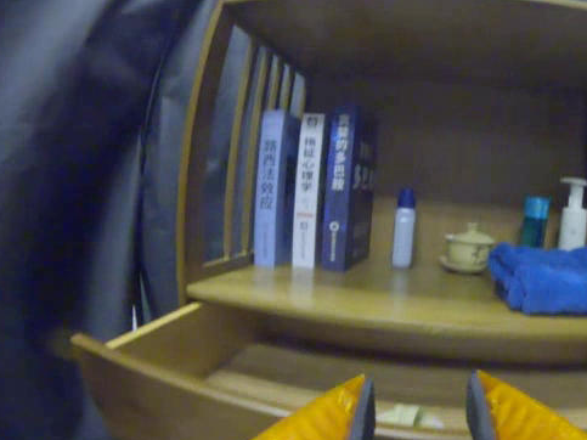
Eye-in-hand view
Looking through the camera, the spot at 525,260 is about 41.3 centimeters away.
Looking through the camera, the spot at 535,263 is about 40.4 centimeters away.
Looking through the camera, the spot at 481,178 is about 67.0 centimeters away.
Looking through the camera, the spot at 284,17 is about 48.0 centimeters away.
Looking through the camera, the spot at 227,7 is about 45.2 centimeters away.
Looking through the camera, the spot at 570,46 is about 39.3 centimeters away.
